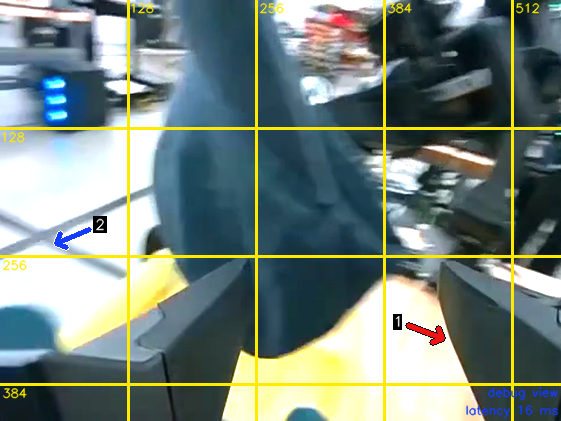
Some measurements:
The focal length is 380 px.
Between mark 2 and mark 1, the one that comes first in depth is mark 1.
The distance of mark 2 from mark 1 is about 1.92 m.
